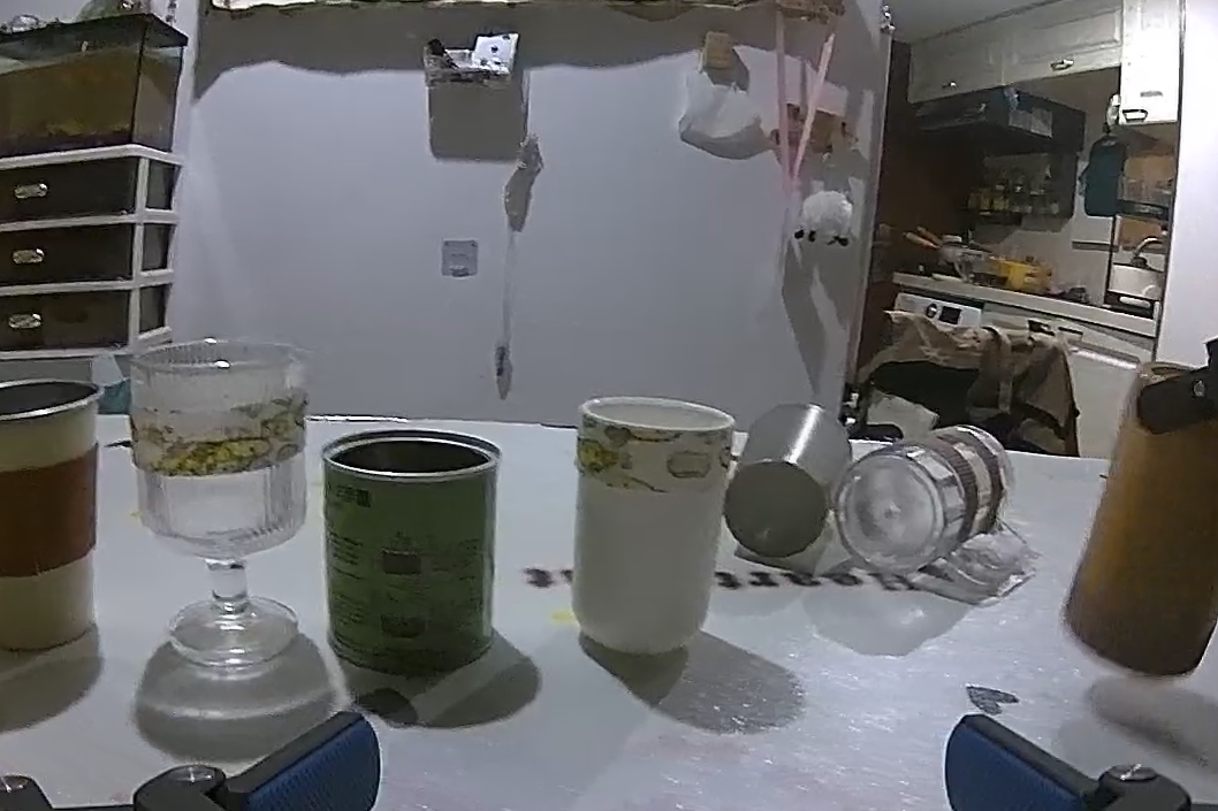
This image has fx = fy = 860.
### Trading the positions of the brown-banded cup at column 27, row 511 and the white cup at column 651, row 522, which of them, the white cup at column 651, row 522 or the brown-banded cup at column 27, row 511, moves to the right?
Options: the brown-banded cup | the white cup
the brown-banded cup

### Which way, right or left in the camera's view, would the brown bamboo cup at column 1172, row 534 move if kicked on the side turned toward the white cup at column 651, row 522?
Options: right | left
right

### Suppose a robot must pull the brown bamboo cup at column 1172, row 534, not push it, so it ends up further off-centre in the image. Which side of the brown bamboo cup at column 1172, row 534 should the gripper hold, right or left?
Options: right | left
right

